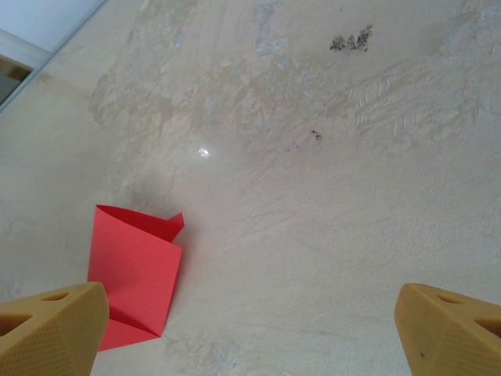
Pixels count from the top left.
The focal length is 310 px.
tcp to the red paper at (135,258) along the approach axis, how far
Roughly 15.1 cm.
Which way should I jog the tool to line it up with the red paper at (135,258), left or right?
Looks like left.
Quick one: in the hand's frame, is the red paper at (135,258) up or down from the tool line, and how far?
You'd move 11.2 cm down.
